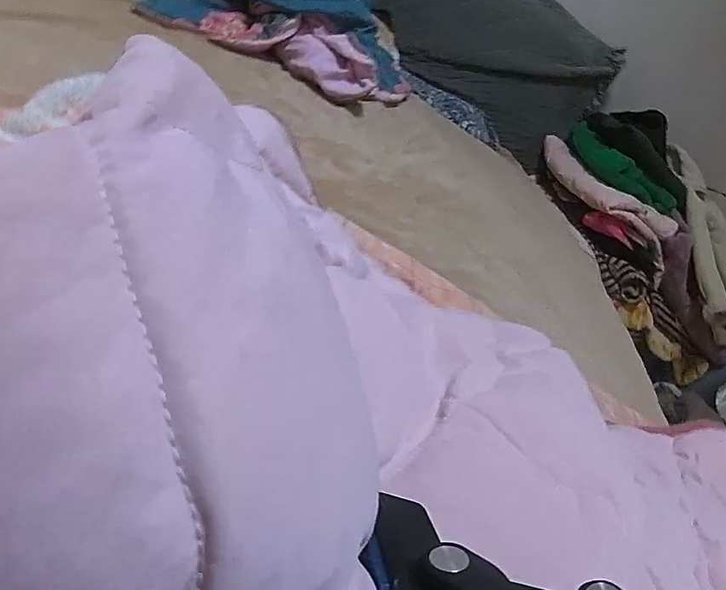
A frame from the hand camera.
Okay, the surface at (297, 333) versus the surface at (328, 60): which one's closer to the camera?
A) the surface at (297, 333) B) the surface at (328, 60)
A) the surface at (297, 333)
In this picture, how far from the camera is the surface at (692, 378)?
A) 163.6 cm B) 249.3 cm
A) 163.6 cm
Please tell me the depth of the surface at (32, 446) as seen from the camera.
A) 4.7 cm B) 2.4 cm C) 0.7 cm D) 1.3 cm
A) 4.7 cm
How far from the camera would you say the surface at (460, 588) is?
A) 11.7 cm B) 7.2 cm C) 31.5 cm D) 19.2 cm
B) 7.2 cm
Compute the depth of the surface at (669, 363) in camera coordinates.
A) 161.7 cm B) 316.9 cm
A) 161.7 cm
